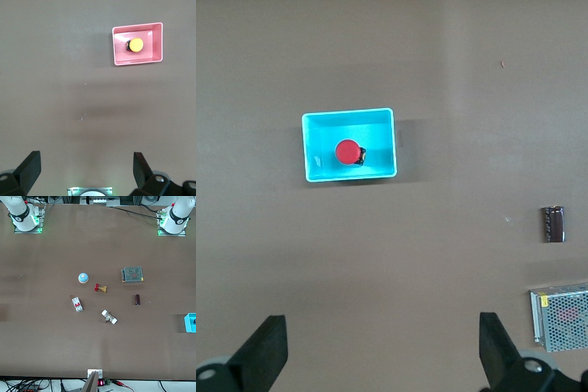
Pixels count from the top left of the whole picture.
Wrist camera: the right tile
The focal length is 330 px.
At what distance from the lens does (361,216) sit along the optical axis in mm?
588

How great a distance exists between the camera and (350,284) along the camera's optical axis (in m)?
0.591

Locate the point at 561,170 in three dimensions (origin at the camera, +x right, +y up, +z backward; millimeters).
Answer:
(300, 44, -566)

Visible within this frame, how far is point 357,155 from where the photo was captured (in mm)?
511

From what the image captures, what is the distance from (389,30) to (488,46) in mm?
176

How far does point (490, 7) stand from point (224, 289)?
69.3 cm

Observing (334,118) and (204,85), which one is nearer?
(334,118)

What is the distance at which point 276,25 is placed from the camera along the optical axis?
58.8 cm

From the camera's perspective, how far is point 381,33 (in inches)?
22.76

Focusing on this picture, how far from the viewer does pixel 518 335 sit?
57.7cm

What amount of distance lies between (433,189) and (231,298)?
0.415m

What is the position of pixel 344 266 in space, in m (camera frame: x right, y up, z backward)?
(-0.085, -0.127, -0.591)

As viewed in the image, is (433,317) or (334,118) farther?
(433,317)

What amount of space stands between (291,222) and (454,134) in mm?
330

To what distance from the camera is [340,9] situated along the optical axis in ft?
1.906

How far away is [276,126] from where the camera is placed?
1.944 ft
